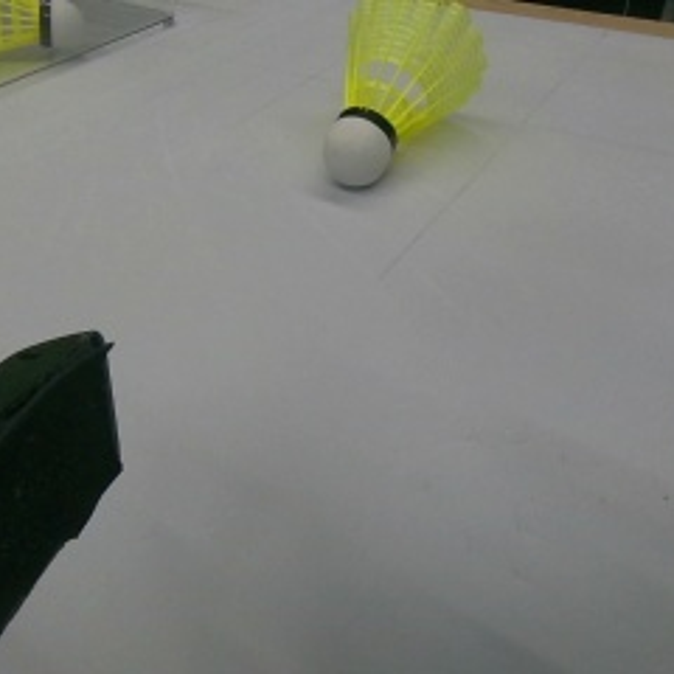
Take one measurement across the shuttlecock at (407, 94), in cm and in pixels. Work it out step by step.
Physical span ~ 5.2 cm
Edges: (346, 82), (461, 106)
Span in the image = sqrt((461 - 346)**2 + (106 - 82)**2) = 117 px
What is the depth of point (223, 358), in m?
0.18
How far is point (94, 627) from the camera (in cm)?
12.6
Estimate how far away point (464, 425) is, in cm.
16.1
